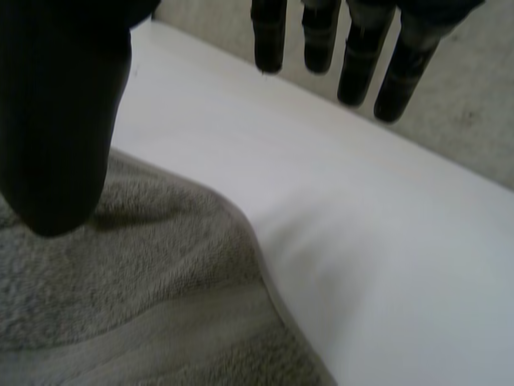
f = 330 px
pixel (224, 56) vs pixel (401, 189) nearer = pixel (401, 189)
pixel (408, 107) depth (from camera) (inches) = 22.1
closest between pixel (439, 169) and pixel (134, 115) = pixel (134, 115)
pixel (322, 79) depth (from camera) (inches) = 25.2
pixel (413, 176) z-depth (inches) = 18.2
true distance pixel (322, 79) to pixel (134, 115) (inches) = 15.5
